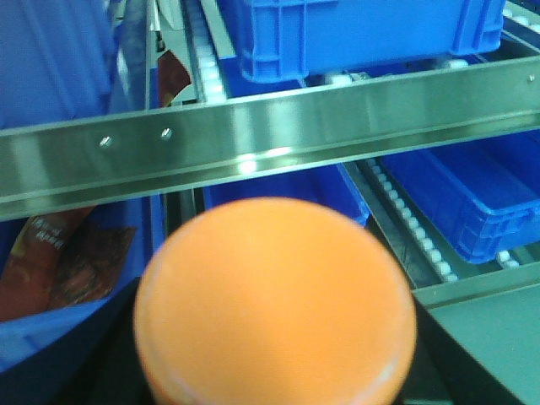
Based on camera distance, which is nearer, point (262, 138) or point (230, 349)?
point (230, 349)

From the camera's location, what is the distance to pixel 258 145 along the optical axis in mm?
481

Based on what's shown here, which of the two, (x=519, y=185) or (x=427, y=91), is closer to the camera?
(x=427, y=91)

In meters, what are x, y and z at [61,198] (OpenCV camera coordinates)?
(-0.196, 0.018, 0.425)

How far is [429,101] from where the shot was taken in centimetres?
50.8

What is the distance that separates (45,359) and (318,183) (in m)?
1.089

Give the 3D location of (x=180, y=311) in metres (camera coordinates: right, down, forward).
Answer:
(-0.014, 0.025, 0.080)

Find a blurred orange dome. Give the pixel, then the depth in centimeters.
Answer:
[275,304], 7.9 centimeters

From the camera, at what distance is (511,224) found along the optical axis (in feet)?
2.774

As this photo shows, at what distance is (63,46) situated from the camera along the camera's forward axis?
1.208 feet

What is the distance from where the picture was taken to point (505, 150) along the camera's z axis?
1.098 m

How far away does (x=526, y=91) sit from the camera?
516 mm

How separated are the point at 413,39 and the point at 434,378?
19.72 inches

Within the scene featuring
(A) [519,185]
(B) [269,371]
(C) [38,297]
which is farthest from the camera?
(A) [519,185]

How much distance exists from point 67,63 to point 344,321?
1.241ft

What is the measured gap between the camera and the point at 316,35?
0.483 meters

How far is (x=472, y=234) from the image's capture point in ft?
2.843

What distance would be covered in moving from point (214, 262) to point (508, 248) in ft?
3.193
